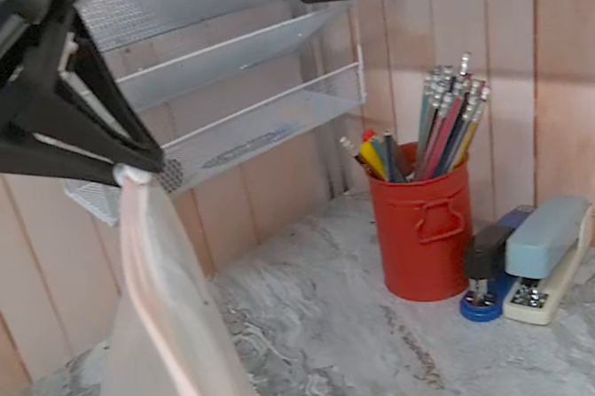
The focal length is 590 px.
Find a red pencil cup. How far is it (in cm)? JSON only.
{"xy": [420, 210], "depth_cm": 52.8}
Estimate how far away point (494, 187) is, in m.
0.676
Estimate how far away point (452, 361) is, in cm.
49.2
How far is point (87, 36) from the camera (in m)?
0.258
